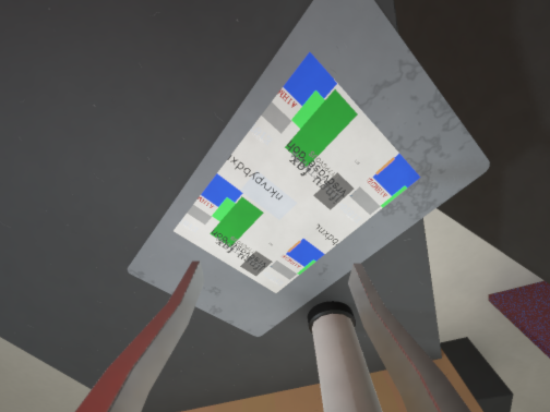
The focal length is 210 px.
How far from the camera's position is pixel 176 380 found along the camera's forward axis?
53.1 centimetres

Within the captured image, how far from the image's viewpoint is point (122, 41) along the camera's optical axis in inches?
8.40

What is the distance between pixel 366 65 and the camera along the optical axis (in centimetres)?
21.9

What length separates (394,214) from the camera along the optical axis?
0.986 ft

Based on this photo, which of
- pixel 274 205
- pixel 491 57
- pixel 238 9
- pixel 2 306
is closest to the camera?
pixel 238 9

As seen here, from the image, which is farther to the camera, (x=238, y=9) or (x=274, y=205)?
(x=274, y=205)

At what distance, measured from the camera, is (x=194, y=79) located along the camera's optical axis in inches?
8.96

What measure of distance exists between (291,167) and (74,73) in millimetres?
264

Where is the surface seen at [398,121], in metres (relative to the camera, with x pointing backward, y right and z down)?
(-0.244, 0.148, -0.101)

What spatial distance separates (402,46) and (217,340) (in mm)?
579

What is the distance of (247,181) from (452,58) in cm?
68.3

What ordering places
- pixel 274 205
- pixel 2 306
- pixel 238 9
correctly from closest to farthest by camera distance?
pixel 238 9, pixel 274 205, pixel 2 306

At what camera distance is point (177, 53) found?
0.218m

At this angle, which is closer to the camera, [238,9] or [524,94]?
[238,9]

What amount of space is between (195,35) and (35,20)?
159mm

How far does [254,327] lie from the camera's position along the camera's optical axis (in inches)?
16.73

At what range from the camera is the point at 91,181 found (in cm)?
28.4

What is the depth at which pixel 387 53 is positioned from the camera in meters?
0.214

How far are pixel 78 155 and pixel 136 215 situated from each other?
0.102m

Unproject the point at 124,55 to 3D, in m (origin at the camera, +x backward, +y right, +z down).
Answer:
(-0.219, -0.159, -0.160)

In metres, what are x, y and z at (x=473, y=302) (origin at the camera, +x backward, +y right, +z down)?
(-1.518, 1.473, 0.719)

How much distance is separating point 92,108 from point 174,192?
0.129 m

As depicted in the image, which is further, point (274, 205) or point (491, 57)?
point (491, 57)
